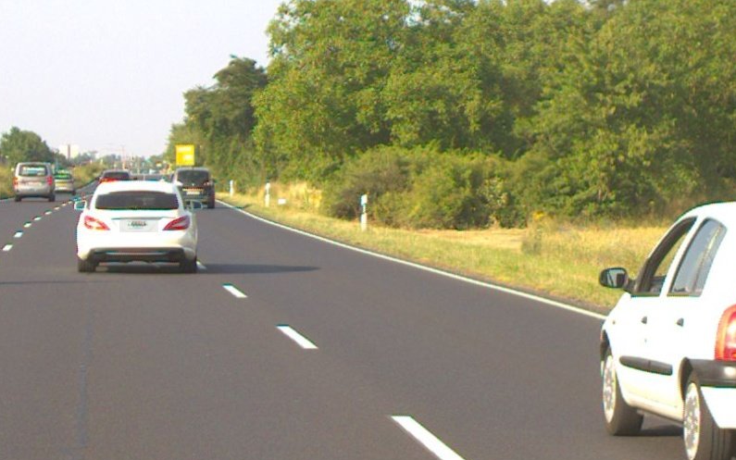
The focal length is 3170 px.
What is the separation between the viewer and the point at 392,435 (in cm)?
1899

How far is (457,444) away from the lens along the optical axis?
18288 mm

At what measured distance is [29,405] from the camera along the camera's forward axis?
68.3 feet

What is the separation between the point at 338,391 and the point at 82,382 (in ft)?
6.79

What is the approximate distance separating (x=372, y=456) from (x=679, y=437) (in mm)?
1739

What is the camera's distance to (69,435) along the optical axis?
1873 cm

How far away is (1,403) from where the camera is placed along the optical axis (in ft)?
69.8

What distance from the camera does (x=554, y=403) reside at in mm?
21778

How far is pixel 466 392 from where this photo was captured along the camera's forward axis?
22756 millimetres

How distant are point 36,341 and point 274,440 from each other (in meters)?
10.9

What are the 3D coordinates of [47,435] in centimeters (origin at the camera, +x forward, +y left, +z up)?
(1871, 189, -121)

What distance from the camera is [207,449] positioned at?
17858 millimetres

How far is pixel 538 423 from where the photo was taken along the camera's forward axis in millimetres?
19962

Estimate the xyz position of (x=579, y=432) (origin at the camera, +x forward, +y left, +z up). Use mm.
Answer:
(19193, -1264, -1210)

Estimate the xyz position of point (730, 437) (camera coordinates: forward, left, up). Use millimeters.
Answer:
(16505, -1867, -1063)
